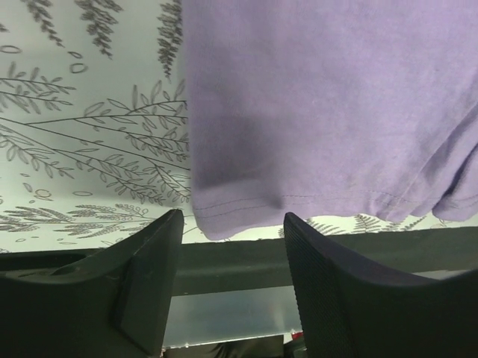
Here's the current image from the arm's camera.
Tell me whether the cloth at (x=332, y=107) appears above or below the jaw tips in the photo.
Above
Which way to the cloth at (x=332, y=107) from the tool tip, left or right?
Right
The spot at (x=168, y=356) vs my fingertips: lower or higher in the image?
Lower
